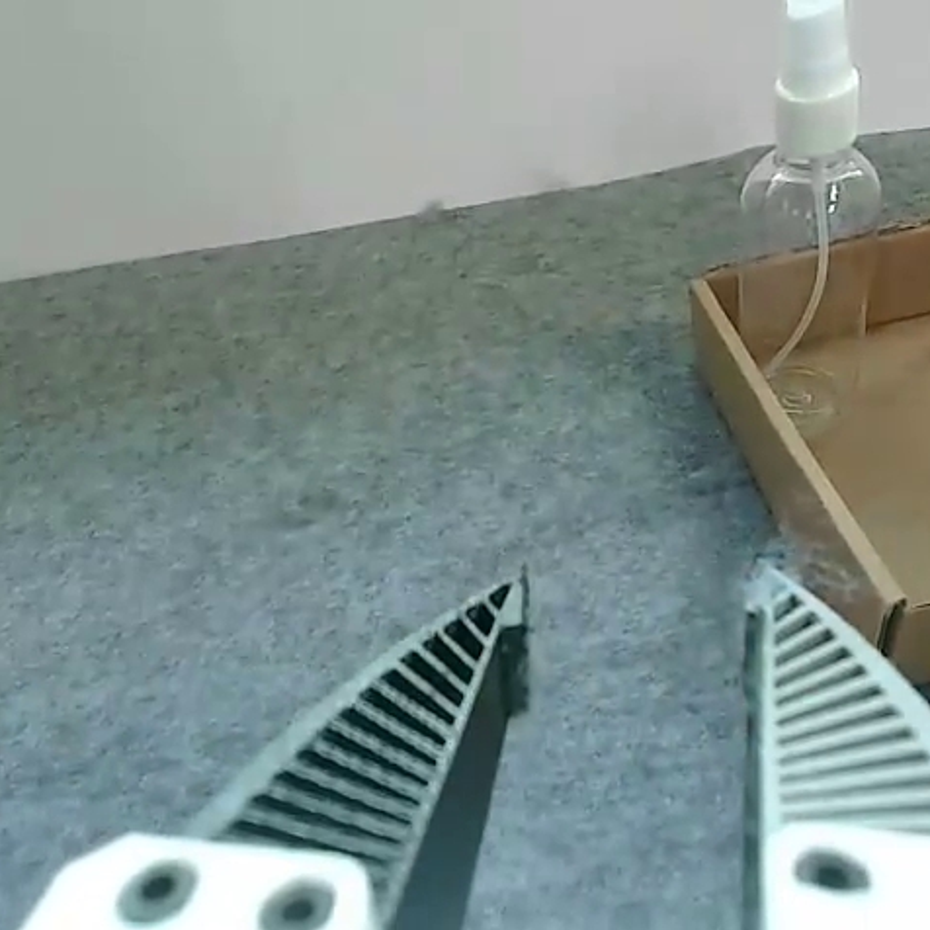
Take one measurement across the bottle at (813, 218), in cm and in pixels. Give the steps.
Actual span: about 4.1 cm
Edges: (742, 217), (877, 219)
Span in the image = sqrt((877 - 742)^2 + (219 - 217)^2) = 135 px
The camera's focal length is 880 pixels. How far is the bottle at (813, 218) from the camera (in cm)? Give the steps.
Distance from the camera = focal length * actual span / span in the image = 880 * 4.1 / 135 = 26.7 cm
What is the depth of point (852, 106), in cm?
23.8
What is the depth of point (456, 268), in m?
0.420
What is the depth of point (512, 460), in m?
0.322
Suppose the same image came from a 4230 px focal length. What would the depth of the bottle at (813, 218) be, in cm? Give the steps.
Distance from the camera = focal length * actual span / span in the image = 4230 * 4.1 / 135 = 128.5 cm
